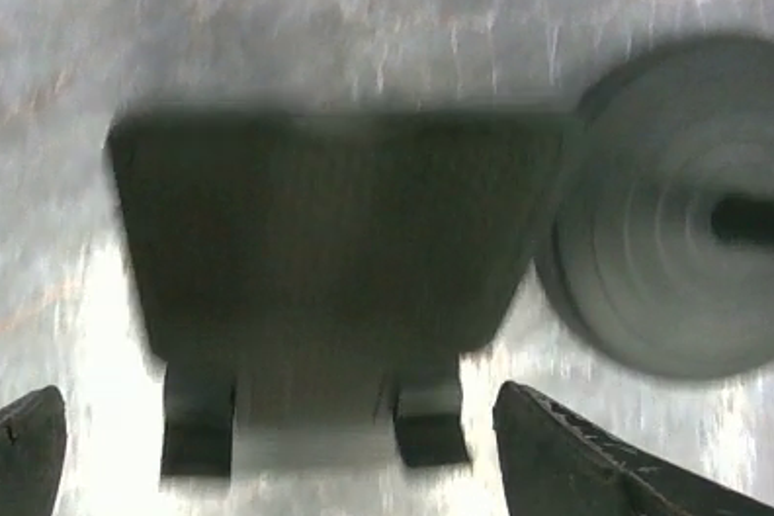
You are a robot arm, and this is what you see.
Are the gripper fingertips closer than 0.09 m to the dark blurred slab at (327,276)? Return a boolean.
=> True
